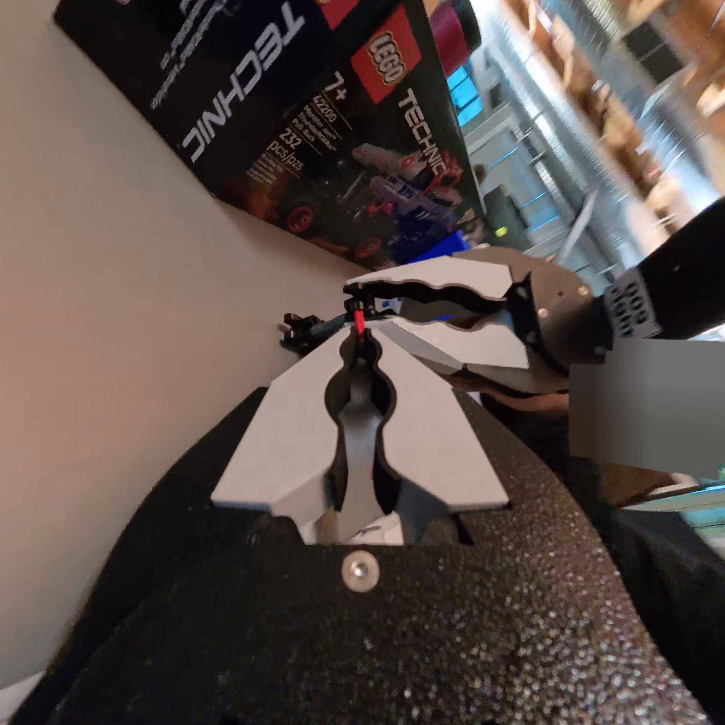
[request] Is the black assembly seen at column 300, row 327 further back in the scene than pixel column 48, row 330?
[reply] yes
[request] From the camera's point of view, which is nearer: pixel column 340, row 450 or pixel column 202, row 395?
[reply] Pixel column 340, row 450 is closer.
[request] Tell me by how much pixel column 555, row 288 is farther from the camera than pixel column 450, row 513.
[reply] Pixel column 555, row 288 is 12.3 cm farther back.
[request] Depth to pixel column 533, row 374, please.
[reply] It's 16.6 cm away.
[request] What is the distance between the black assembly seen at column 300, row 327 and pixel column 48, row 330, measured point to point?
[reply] roughly 10.7 cm
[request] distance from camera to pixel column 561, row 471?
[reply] Roughly 26.9 cm from the viewpoint.
